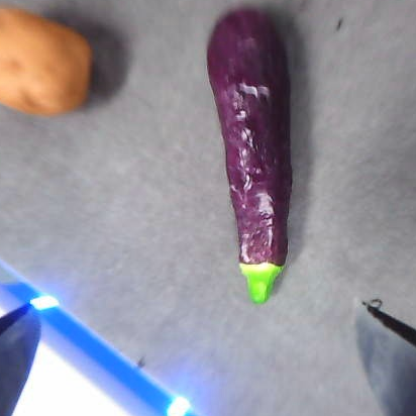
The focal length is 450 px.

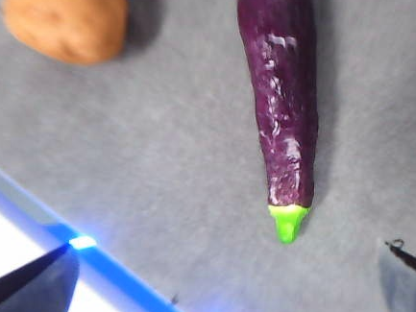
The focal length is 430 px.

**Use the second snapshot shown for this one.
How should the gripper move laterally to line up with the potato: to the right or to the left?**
left

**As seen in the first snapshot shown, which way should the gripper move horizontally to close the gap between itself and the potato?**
left

